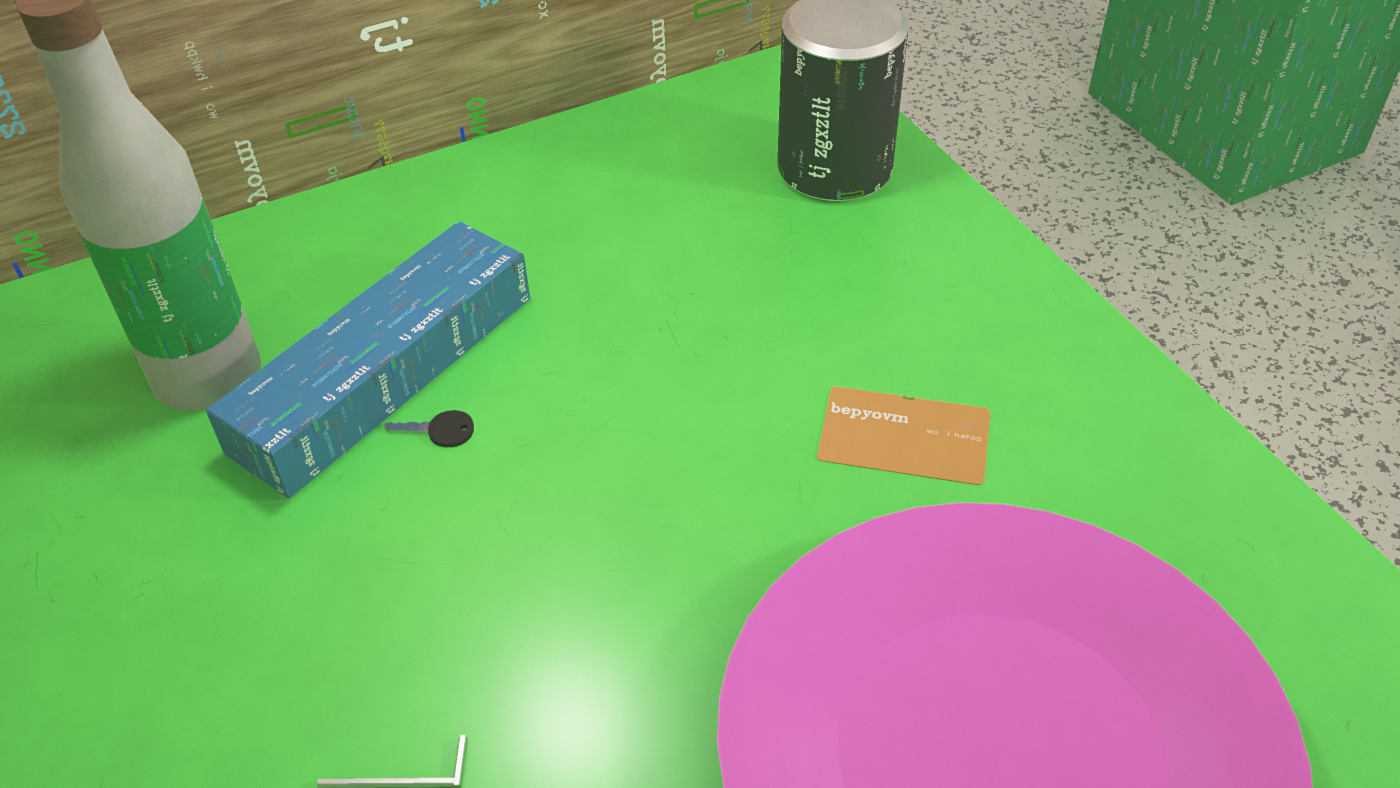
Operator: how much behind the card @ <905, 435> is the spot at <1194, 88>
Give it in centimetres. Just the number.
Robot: 131.3
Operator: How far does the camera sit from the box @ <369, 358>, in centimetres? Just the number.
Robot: 69.6
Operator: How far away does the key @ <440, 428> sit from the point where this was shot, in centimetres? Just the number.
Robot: 70.5
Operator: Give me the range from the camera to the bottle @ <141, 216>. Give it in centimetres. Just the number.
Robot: 62.8
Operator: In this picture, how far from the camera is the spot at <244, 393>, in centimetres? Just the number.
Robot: 68.0
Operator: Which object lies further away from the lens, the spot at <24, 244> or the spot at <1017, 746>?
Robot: spot at <24, 244>
